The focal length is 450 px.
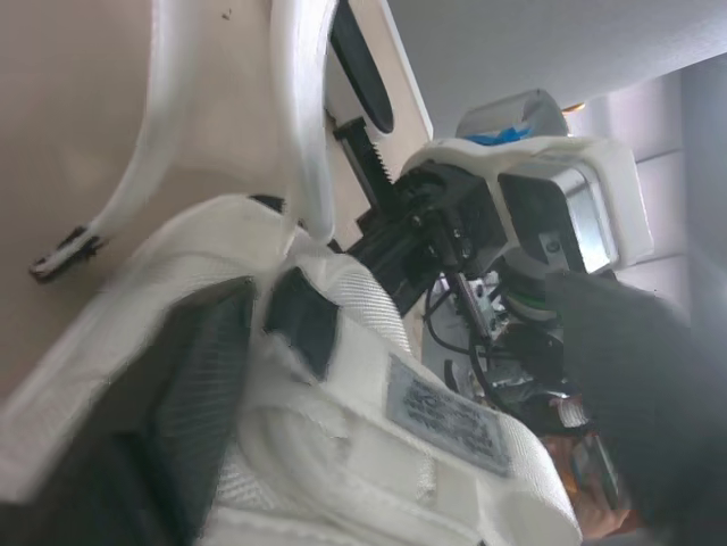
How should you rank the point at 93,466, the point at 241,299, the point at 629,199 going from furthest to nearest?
the point at 629,199
the point at 241,299
the point at 93,466

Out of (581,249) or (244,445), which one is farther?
(581,249)

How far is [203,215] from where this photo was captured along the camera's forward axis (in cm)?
13.0

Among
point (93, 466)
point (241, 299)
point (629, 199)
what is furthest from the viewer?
point (629, 199)

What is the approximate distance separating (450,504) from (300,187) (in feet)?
0.267

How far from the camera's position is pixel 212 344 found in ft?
0.247

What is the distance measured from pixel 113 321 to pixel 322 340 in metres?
0.046

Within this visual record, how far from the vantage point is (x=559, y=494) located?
120 mm

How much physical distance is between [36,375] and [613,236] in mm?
167

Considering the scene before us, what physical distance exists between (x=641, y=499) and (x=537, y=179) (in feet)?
0.342

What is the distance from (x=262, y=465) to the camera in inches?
3.53

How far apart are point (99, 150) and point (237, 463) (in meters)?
0.103

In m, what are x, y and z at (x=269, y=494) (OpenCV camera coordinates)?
(-0.020, 0.044, 0.088)

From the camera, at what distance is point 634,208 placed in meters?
0.145

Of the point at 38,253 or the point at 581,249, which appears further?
the point at 581,249

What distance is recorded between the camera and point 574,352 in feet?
0.289

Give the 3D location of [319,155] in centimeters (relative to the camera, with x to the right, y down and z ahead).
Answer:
(-1.1, -2.7, 10.4)

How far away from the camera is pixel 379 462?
98mm

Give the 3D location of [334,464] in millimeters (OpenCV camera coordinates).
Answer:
(-7, 40, 92)

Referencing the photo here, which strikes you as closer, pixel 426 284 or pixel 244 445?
pixel 244 445

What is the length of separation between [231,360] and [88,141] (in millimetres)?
95

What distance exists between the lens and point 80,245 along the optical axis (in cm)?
11.4

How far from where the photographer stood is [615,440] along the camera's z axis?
0.251 ft
